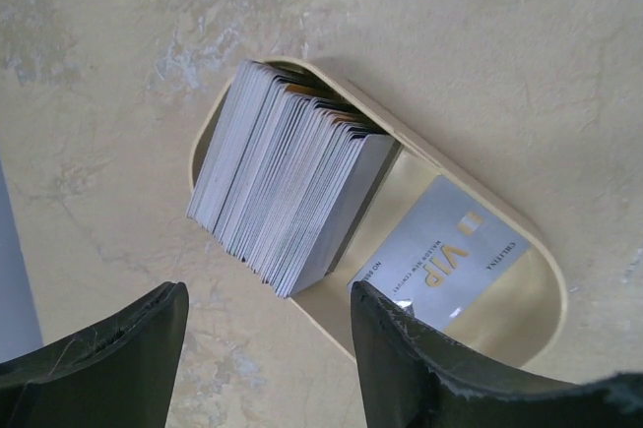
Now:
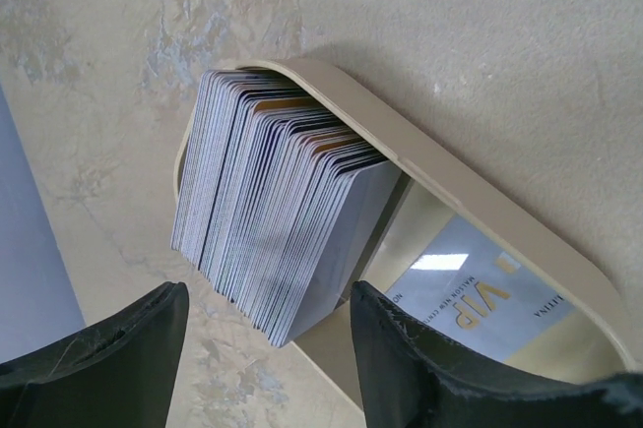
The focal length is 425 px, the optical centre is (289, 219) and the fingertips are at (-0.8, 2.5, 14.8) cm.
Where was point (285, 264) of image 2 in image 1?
[303, 210]
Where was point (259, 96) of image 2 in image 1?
[287, 81]
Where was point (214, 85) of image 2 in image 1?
[250, 70]
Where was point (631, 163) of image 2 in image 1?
[549, 148]
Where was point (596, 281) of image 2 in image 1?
[536, 233]
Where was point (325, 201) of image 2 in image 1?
[341, 157]
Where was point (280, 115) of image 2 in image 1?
[303, 95]
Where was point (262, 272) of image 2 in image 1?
[280, 221]
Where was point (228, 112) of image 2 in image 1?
[261, 91]
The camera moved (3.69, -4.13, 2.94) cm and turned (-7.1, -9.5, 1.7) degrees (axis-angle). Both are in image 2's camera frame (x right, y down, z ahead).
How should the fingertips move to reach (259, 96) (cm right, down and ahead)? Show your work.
Match in image 1: (287, 81)
Lens distortion: small
With the camera's turn undone = (287, 81) rotated by (7.1, 9.5, -1.7) degrees = (355, 17)
Parallax in x = 355 - 259 = 96 px
Pixels from centre = 355 - 289 = 66 px
Depth = (focal length * move right - pixels from centre * move ahead) / parallax = (425 * 3.69 - 66 * 2.94) / 96 = (1568.25 - 194.04) / 96 = 1374.21 / 96 = 14.3 cm
Right of the camera = (x - centre x) * depth / focal length = (259 - 289) * 14.3 / 425 = -1.0 cm
Down from the camera = (y - centre y) * depth / focal length = (96 - 219) * 14.3 / 425 = -4.1 cm
From the fingertips = (right, down, depth) - fingertips = (-1.0, -4.1, 14.3) - (-0.8, 2.5, 14.8) = (-0.2, -6.6, -0.5) cm
If I closed now, would that point be between the fingertips? no
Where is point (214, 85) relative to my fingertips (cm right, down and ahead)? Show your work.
Match in image 1: (250, 70)
Lens distortion: small
With the camera's turn undone = (250, 70) rotated by (7.1, 9.5, -1.7) degrees = (315, 8)
Parallax in x = 315 - 214 = 101 px
Pixels from centre = 315 - 289 = 26 px
Depth = (focal length * move right - pixels from centre * move ahead) / parallax = (425 * 3.69 - 26 * 2.94) / 101 = (1568.25 - 76.44) / 101 = 1491.81 / 101 = 14.8 cm
Right of the camera = (x - centre x) * depth / focal length = (214 - 289) * 14.8 / 425 = -2.6 cm
Down from the camera = (y - centre y) * depth / focal length = (85 - 219) * 14.8 / 425 = -4.7 cm
From the fingertips = (right, down, depth) - fingertips = (-2.6, -4.7, 14.8) - (-0.8, 2.5, 14.8) = (-1.8, -7.2, 0.0) cm
If I closed now, would that point be between the fingertips? no
